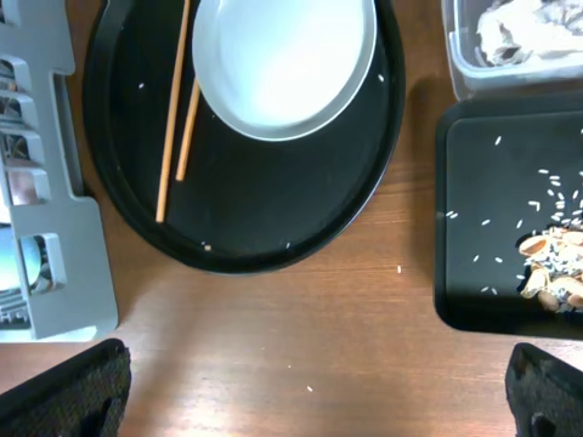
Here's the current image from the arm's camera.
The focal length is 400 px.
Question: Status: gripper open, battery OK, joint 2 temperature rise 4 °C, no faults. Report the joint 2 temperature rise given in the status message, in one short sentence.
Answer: The joint 2 temperature rise is 4 °C.

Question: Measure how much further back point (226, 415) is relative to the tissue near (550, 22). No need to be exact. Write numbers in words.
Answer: nineteen centimetres

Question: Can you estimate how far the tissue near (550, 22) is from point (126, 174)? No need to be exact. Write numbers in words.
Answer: forty-five centimetres

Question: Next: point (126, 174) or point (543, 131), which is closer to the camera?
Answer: point (543, 131)

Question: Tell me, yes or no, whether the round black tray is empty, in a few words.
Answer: No, it isn't empty.

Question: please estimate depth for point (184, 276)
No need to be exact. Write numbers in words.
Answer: forty-seven centimetres

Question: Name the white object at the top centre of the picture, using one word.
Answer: Bowl

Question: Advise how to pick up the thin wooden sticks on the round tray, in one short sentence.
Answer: Grip one stick at a time near its middle, without bumping the bowl that rests over them.

